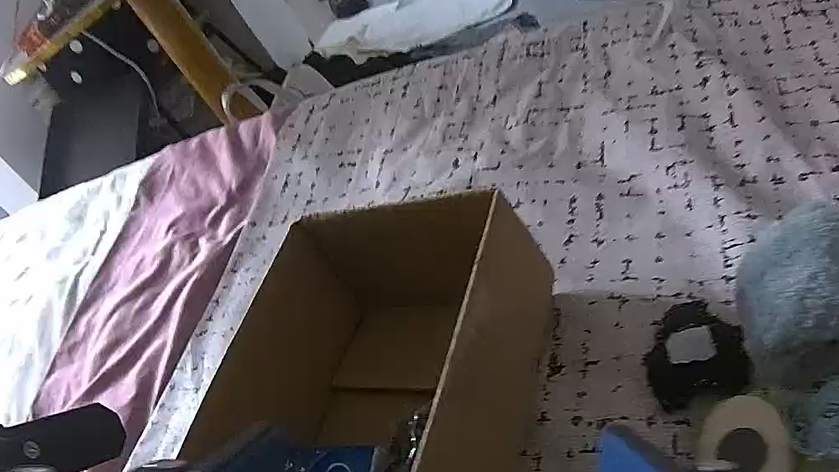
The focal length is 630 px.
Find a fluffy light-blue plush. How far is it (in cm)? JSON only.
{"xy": [816, 294], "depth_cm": 23.6}
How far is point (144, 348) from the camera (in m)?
0.570
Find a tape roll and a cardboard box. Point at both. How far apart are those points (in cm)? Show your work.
Tape roll: at (747, 431), depth ≈ 25.6 cm
Cardboard box: at (382, 309), depth ≈ 44.1 cm
Difference across the image ≈ 18.7 cm
Depth difference = 44.1 - 25.6 = 18.5 cm
Total distance = sqrt(difference across the image^2 + depth difference^2) = sqrt(18.7^2 + 18.5^2) = 26.3 cm
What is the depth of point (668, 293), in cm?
35.5
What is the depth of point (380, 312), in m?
0.441
